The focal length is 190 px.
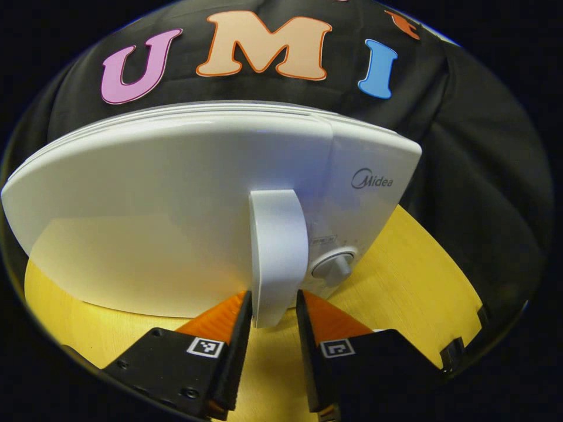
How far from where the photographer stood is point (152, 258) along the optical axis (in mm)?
92

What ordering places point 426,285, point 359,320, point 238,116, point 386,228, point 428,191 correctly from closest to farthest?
point 238,116 < point 359,320 < point 426,285 < point 386,228 < point 428,191

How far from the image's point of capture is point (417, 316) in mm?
196

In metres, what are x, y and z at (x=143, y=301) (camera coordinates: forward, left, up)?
(0.130, 0.139, -0.104)

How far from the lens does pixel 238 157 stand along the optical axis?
0.066m

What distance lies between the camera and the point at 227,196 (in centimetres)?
7.6

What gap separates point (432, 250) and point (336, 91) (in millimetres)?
531

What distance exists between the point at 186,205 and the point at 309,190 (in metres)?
0.056

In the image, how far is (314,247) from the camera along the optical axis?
114 millimetres

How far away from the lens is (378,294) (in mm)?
241

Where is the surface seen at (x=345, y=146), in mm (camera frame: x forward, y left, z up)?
(73, -28, 32)

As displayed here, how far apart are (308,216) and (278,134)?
0.049 m

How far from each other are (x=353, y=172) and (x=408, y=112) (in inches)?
25.21

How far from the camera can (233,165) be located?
67 millimetres

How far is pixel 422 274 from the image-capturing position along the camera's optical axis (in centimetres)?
26.8

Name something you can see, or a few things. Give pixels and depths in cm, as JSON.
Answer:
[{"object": "white microwave", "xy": [164, 205], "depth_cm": 7.1}, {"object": "dial knob", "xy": [334, 266], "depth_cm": 12.9}]

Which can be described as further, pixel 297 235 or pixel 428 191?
pixel 428 191

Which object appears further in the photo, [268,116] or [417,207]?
[417,207]
